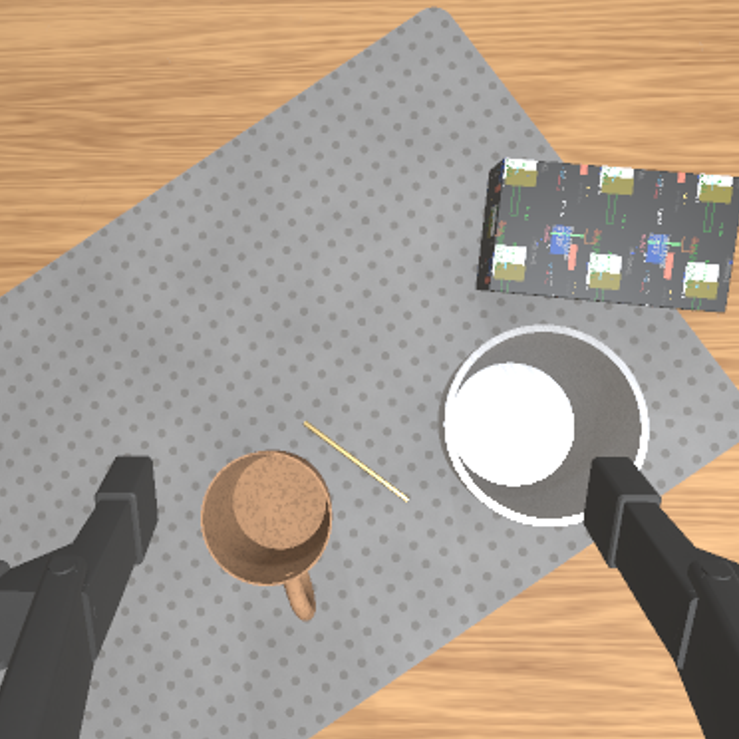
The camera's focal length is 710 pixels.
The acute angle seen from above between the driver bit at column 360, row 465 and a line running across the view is 36°.
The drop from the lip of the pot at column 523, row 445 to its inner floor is 3.0 in.
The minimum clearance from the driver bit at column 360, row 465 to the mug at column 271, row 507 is 0.7 in.
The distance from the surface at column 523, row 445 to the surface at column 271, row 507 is 6.6 in.
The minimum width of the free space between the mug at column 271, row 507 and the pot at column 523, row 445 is 2.7 in.
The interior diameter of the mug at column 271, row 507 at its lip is 2.7 in.
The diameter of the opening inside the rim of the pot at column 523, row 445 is 3.9 in.
